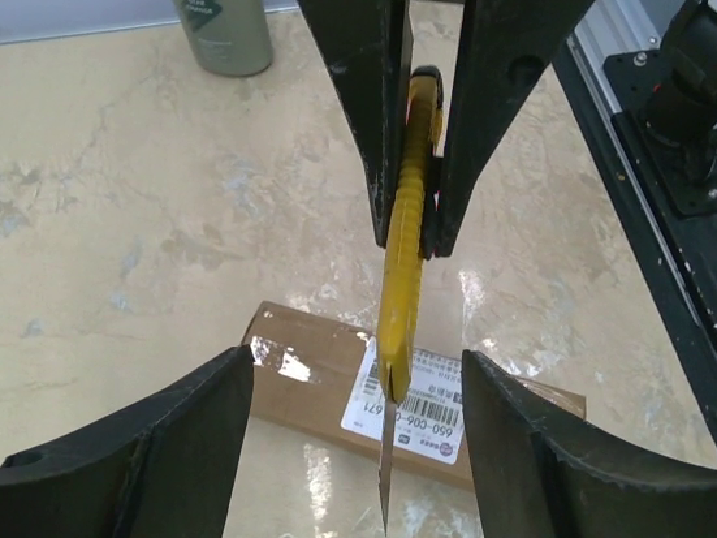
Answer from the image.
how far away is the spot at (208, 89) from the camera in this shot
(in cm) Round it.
Roughly 53 cm
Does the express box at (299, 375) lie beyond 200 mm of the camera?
Yes
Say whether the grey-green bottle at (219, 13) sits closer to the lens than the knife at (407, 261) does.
No
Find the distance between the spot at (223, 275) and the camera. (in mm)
Roughly 444 mm
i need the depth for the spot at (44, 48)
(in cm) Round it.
Roughly 57 cm
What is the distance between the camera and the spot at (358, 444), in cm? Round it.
Roughly 32 cm
